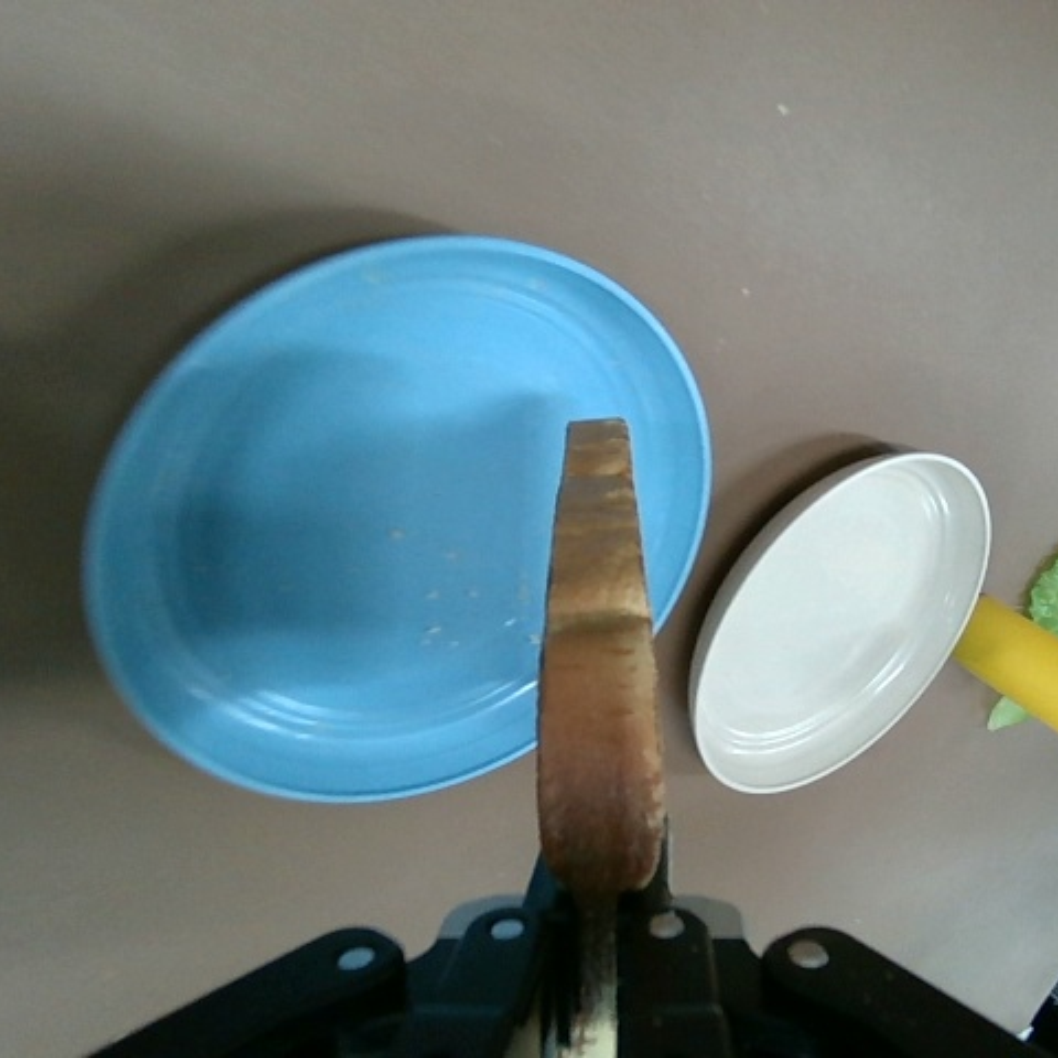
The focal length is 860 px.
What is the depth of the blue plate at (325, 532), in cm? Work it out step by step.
Actual size: about 19.3 cm
Opposite edges: (155, 737), (629, 295)
Size in the image = sqrt((629 - 155)^2 + (737 - 295)^2) = 648 px
Distance from the camera = focal length * actual size / size in the image = 860 * 19.3 / 648 = 25.6 cm
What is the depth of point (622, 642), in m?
0.136
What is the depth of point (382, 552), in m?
0.280
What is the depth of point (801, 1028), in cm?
10.4
